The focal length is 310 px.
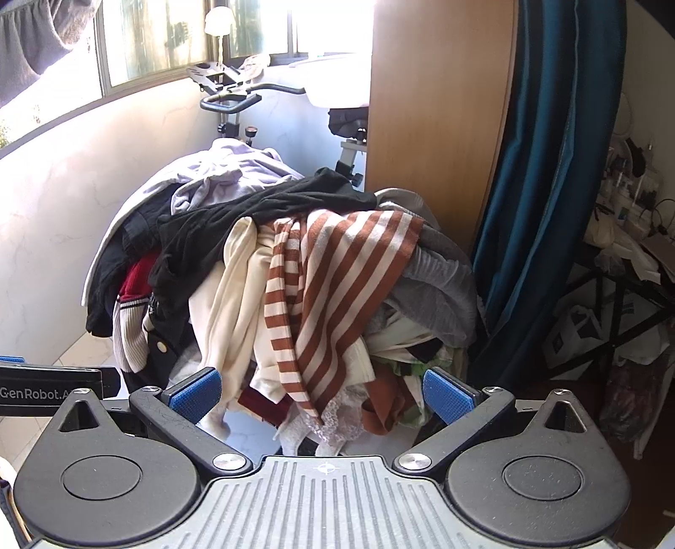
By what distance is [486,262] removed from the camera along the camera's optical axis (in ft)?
2.302

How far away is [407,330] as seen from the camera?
1.532 ft

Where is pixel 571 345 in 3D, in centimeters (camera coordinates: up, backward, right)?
(-20.7, -93.4, 99.5)

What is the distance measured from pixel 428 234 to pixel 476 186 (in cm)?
29.2

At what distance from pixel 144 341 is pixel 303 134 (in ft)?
4.273

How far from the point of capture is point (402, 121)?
62.5 centimetres

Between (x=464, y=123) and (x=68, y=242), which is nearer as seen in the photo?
(x=464, y=123)

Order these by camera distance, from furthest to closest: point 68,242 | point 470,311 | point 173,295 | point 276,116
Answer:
1. point 276,116
2. point 68,242
3. point 173,295
4. point 470,311

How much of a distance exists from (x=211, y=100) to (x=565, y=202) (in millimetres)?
1212

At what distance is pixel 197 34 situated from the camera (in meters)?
1.358

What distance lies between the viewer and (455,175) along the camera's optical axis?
0.636 metres

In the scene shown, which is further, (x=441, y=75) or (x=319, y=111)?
(x=319, y=111)

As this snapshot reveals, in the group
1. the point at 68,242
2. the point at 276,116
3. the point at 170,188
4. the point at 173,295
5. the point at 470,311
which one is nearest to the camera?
the point at 470,311

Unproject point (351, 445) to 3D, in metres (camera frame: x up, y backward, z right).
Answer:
(-0.266, -0.507, 0.062)

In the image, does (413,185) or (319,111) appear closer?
(413,185)

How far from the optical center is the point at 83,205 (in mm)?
1126

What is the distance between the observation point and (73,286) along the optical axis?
47.21 inches

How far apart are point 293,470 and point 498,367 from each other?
2.743 ft

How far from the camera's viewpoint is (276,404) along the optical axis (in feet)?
1.762

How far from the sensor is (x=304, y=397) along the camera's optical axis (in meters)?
0.432

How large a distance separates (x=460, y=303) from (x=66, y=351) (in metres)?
1.700

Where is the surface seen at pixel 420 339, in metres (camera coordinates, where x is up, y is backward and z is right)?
(-0.072, -0.464, 0.159)

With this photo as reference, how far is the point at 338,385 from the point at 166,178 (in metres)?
0.600
